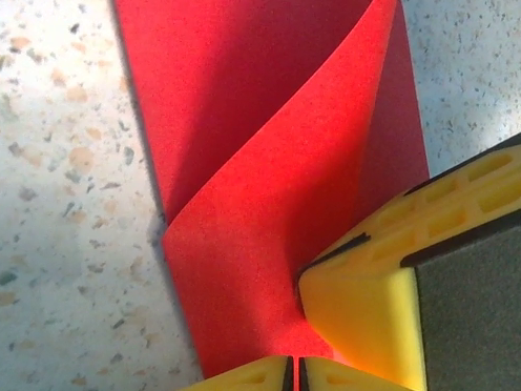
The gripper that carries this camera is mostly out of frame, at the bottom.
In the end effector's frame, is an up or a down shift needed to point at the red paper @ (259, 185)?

Go up.

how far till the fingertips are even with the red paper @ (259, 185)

The red paper @ (259, 185) is 0.025 meters ahead.

